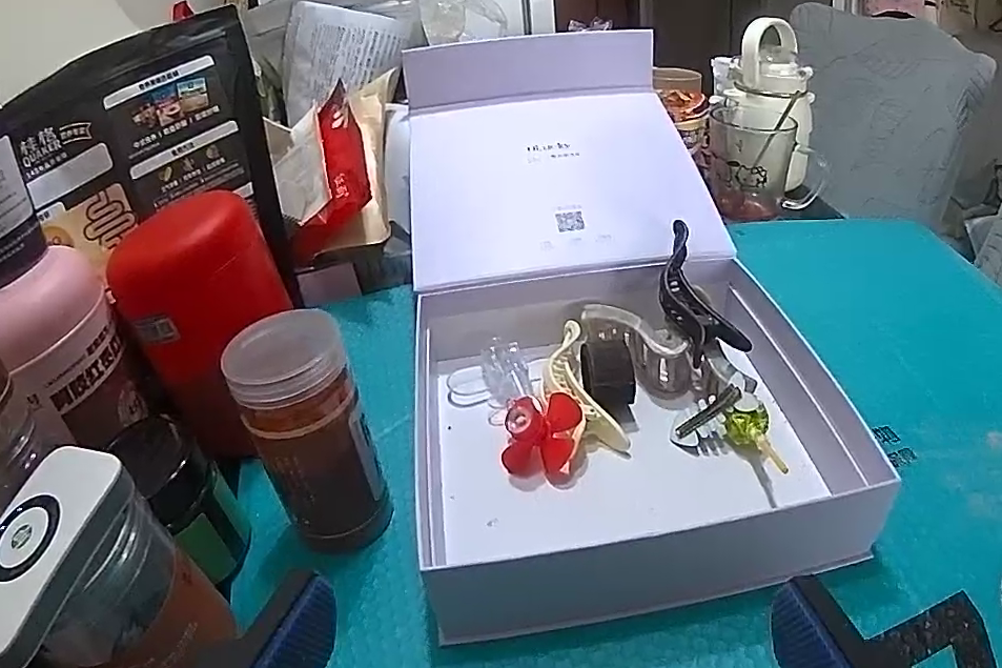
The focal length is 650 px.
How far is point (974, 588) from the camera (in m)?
0.28
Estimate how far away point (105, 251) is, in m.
0.35
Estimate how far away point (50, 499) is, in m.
0.19
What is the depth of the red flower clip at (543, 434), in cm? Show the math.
True size ≈ 3.8 cm
Edge pixels: (508, 432), (574, 436)
Apparent size = √((574 − 508)² + (436 − 432)²) = 66 px
Distance from the camera = focal length × true size / apparent size = 650 × 3.8 / 66 = 37.4 cm
